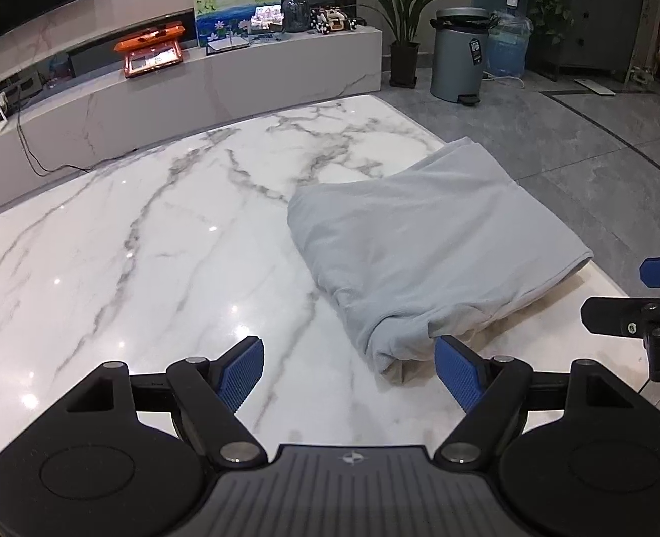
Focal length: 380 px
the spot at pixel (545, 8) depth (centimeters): 161.7
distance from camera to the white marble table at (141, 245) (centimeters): 35.7
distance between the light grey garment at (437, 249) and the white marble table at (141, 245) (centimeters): 29.0
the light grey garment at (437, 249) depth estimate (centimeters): 29.5
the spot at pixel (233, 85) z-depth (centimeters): 135.2
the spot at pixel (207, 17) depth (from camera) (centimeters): 128.2
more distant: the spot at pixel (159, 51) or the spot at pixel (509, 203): spot at pixel (159, 51)
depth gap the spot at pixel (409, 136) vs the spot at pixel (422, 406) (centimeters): 25.2
